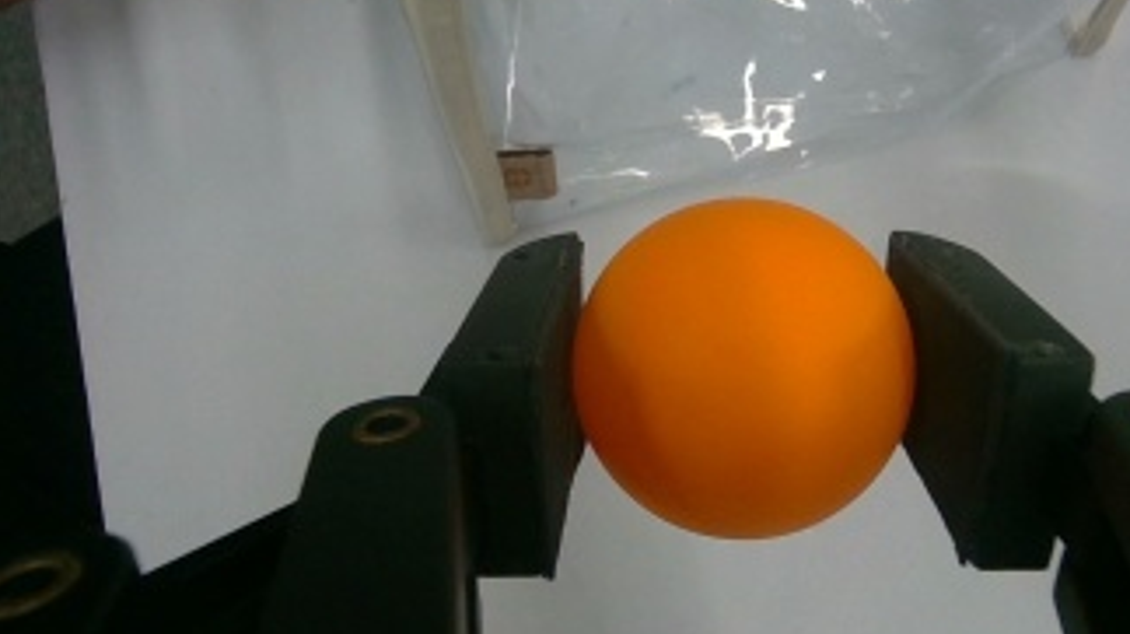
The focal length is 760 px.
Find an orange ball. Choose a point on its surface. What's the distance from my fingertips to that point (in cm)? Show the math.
Where the fingertips would meet: at (741, 355), depth ~ 11.2 cm
Orange ball: at (743, 394), depth ~ 8.4 cm
Ahead = object depth - fingertip depth = 8.4 - 11.2 = -2.8 cm
Right of the fingertips ~ -0.2 cm
Down from the fingertips ~ 0.3 cm
Total distance = sqrt(ahead**2 + right**2 + down**2) = sqrt((-2.8)**2 + (-0.2)**2 + 0.3**2) = 2.8 cm
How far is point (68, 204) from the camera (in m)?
0.30
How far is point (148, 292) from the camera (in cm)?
28.8
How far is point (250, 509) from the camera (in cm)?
27.3
